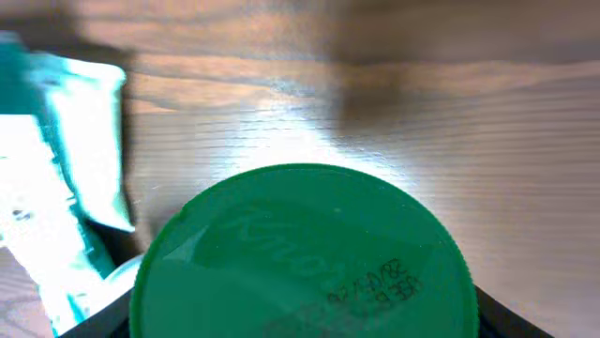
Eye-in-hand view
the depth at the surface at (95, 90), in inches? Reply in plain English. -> Looking through the camera, the surface at (95, 90) is about 7.2 in away.
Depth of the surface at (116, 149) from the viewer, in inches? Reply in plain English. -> In this image, the depth of the surface at (116, 149) is roughly 8.0 in.
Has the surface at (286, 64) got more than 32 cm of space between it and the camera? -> No.
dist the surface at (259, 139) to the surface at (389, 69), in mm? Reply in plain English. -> The actual distance between the surface at (259, 139) and the surface at (389, 69) is close to 89 mm.
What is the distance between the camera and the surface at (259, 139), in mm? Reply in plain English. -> The camera is separated from the surface at (259, 139) by 198 mm.
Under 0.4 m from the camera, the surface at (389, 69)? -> Yes.
